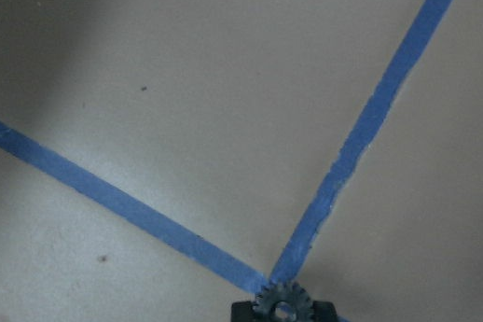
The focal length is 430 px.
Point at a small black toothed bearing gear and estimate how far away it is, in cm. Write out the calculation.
Location: (282, 306)
Edges: (255, 318), (312, 310)
Size in pixels = sqrt((312 - 255)^2 + (318 - 310)^2) = 58 px
True size: about 2.0 cm
Distance from the camera = focal length * true size / size in pixels = 430 * 2.0 / 58 = 14.8 cm
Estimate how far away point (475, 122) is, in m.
0.183
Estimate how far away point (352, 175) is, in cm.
18.5
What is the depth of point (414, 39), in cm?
18.6
